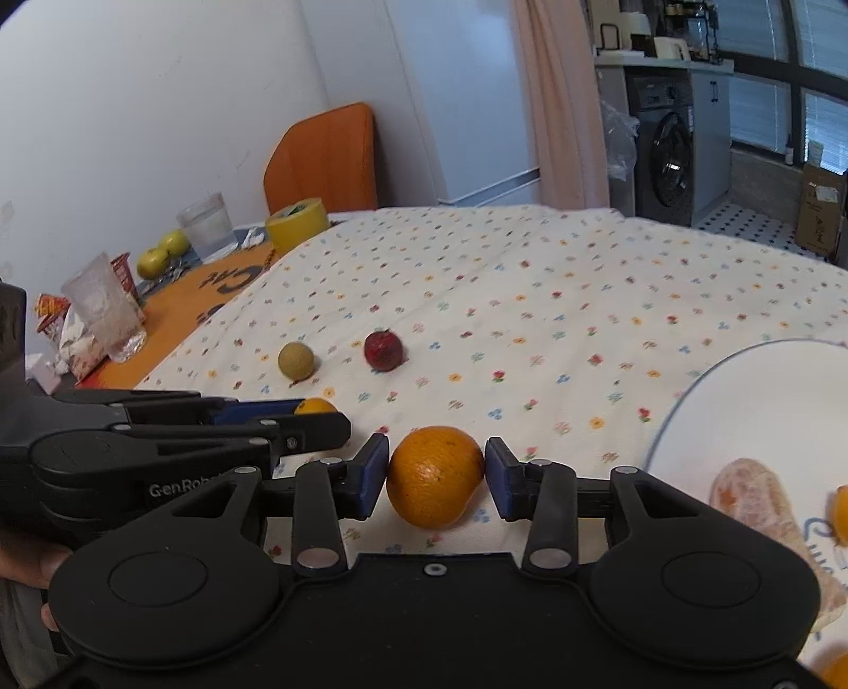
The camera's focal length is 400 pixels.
I need the width of the large orange @ (437, 465).
Options: 18 mm | 30 mm
30 mm
In this picture, how far from the camera is the tall white fridge @ (437, 68)?
Options: 2650 mm | 732 mm | 1393 mm
732 mm
Can you tell how far the white plate @ (773, 405) is from the camera?
Options: 34 mm | 131 mm | 67 mm
131 mm
